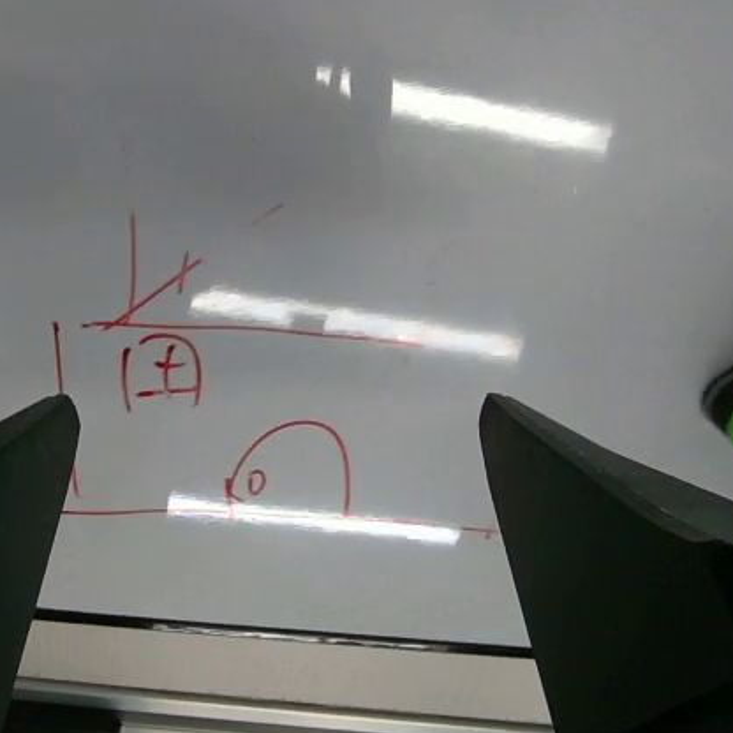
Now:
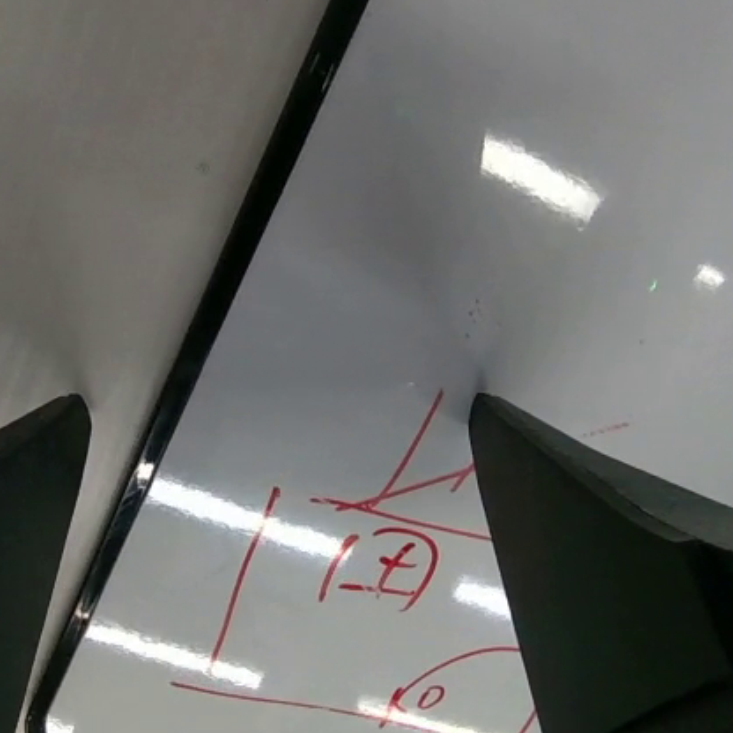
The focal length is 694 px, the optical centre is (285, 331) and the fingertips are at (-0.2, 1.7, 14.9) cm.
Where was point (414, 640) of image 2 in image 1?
[217, 430]
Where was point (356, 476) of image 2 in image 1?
[105, 298]
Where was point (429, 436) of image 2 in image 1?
[141, 251]
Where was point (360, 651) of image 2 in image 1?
[180, 450]
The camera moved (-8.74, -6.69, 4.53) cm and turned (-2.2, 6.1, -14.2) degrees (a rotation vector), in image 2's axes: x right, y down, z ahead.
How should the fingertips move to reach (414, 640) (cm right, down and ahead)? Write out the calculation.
Match in image 1: (217, 430)
Lens distortion: small
With the camera's turn undone = (217, 430) rotated by (2.2, -6.1, 14.2) degrees = (123, 376)
Shift in x = 123 - 414 = -291 px
Pixels from centre = 123 - 285 = -162 px
Depth = (focal length * move right - pixels from centre * move ahead) / shift = (694 * (-8.74) - (-162) * 4.53) / (-291) = (-6065.56 - (-733.86)) / (-291) = -5331.7 / (-291) = 18.3 cm
Right of the camera = (x - centre x) * depth / focal length = (414 - 285) * 18.3 / 694 = 3.4 cm
Down from the camera = (y - centre y) * depth / focal length = (640 - 331) * 18.3 / 694 = 8.1 cm
From the fingertips = (right, down, depth) - fingertips = (3.4, 8.1, 18.3) - (-0.2, 1.7, 14.9) = (3.6, 6.4, 3.4) cm
Between the fingers? no
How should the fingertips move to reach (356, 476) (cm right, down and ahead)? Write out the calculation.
Match in image 1: (105, 298)
Lens distortion: small
With the camera's turn undone = (105, 298) rotated by (2.2, -6.1, 14.2) degrees = (41, 216)
Shift in x = 41 - 356 = -315 px
Pixels from centre = 41 - 285 = -244 px
Depth = (focal length * move right - pixels from centre * move ahead) / shift = (694 * (-8.74) - (-244) * 4.53) / (-315) = (-6065.56 - (-1105.32)) / (-315) = -4960.24 / (-315) = 15.7 cm
Right of the camera = (x - centre x) * depth / focal length = (356 - 285) * 15.7 / 694 = 1.6 cm
Down from the camera = (y - centre y) * depth / focal length = (476 - 331) * 15.7 / 694 = 3.3 cm
From the fingertips = (right, down, depth) - fingertips = (1.6, 3.3, 15.7) - (-0.2, 1.7, 14.9) = (1.8, 1.6, 0.8) cm
Between the fingers? maybe
